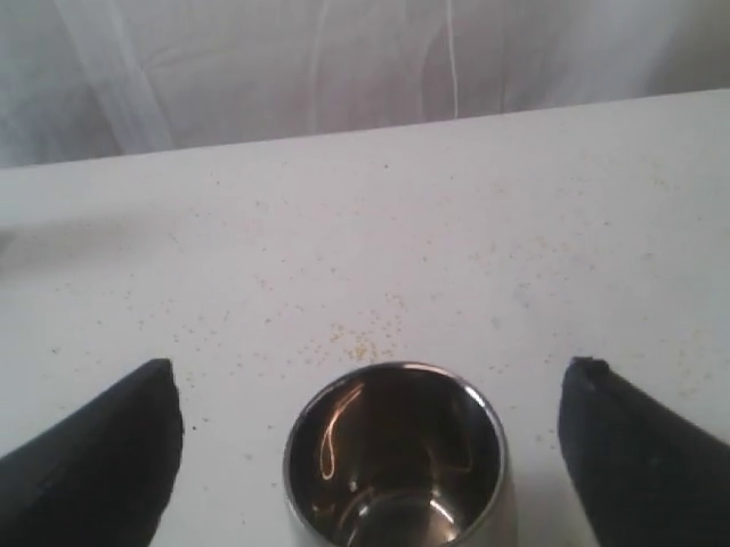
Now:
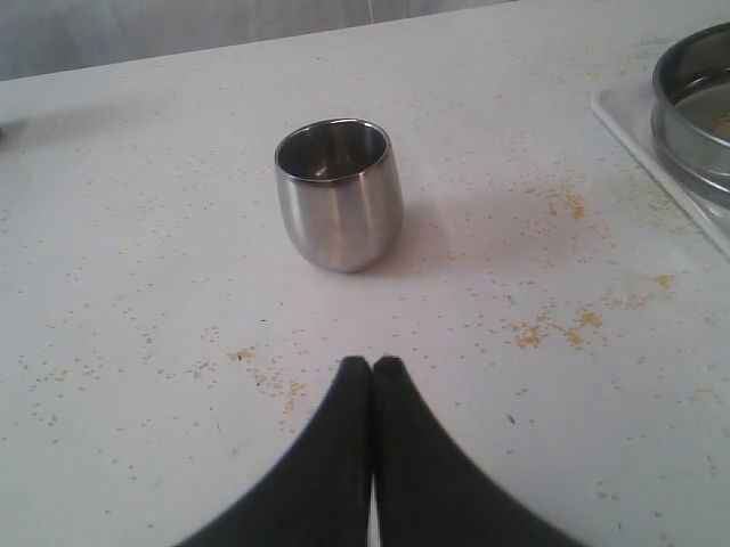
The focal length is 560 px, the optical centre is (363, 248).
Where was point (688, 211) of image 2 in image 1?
out of view
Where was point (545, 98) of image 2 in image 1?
[726, 267]
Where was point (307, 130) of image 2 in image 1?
[351, 382]
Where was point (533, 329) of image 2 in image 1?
out of view
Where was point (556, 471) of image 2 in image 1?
out of view
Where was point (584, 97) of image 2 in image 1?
out of view
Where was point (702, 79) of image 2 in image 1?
out of view
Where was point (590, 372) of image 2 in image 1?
out of view
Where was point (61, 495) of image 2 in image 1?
out of view
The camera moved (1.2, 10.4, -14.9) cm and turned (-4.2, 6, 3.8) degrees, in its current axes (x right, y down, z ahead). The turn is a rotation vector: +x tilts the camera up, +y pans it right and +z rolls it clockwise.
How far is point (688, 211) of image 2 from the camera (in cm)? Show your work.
In image 1: out of view, so can't triangulate
Depth ≈ 35.8 cm
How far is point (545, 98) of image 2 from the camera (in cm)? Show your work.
In image 1: (726, 267)
Lens distortion: small
With the camera's turn undone = (726, 267) rotated by (4.2, -6, -3.8) degrees = (647, 205)
Disparity in y = 205 - 98 = 107 px
Pixels from centre = 205 - 248 = -43 px
Depth = (focal length · move down - pixels from centre · move ahead) / disparity = (560 · 10.4 - (-43) · (-14.9)) / 107 = (5824 - 640.7) / 107 = 5183.3 / 107 = 48.4 cm
